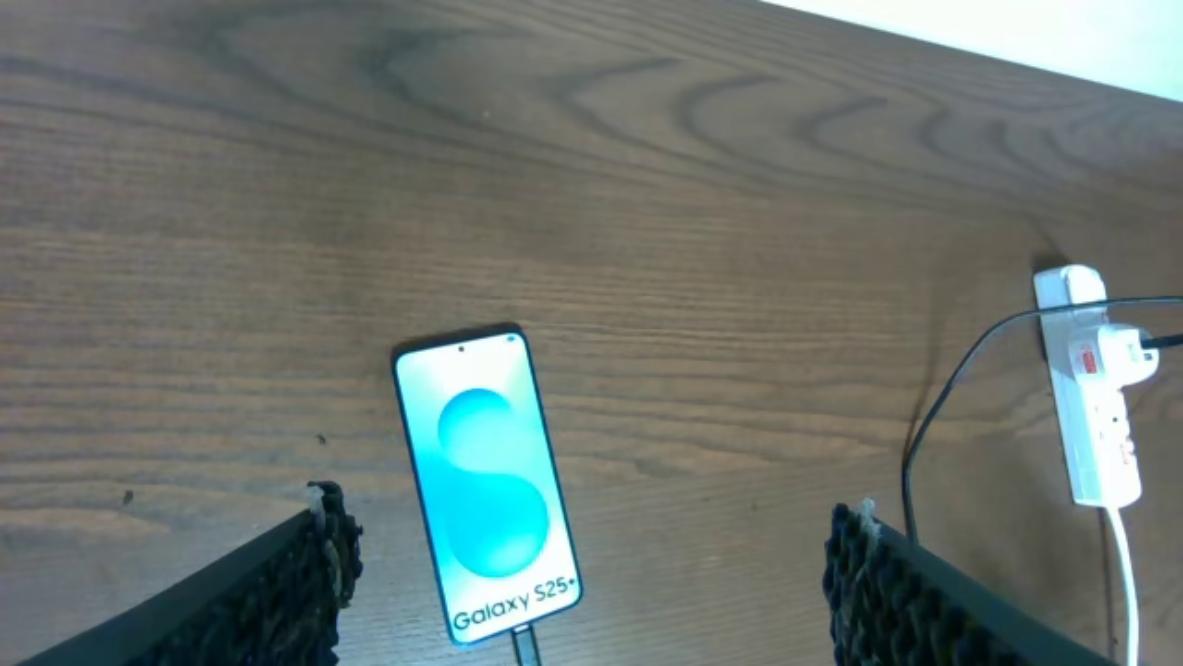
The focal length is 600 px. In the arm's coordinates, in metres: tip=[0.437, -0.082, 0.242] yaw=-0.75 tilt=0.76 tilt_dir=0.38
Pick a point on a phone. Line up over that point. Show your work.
Phone: at (485, 485)
Going straight down, the gripper lands at: (419, 485)
Gap right in the picture ~ 0.034 m
Gap up in the picture ~ 0.000 m
Picture right, in the arm's axes = (cos(yaw), sin(yaw)) = (cos(-0.75), sin(-0.75)) = (0.732, -0.682)
Picture up, in the arm's axes = (-sin(yaw), cos(yaw)) = (0.682, 0.732)
Move = gap right * picture right + gap up * picture up = 0.034 * (0.732, -0.682) + 0.000 * (0.682, 0.732) = (0.025, -0.023) m
Target = tip + move = (0.437, -0.082) + (0.025, -0.023) = (0.462, -0.105) m
Length of the move = sqrt(0.025**2 + (-0.023)**2) = 0.034 m
Lined up before moving (within 0.02 m)? 0.034 >= 0.02, so no
